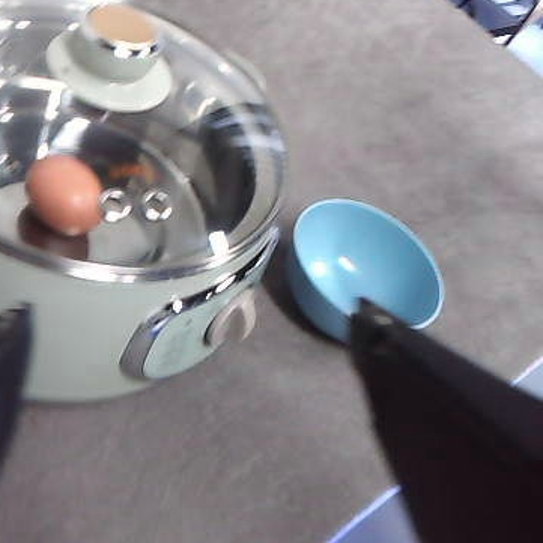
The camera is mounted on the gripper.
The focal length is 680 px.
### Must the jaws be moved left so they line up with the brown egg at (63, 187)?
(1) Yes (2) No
1

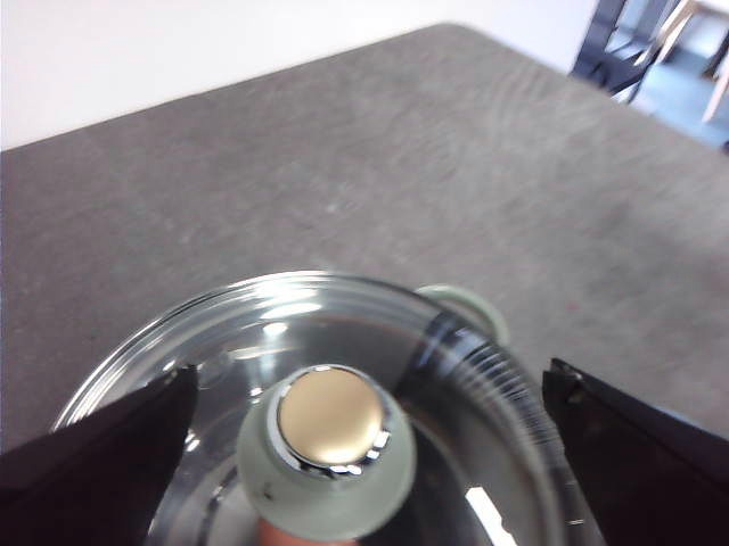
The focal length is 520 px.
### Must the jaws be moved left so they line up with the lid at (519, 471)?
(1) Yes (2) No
2

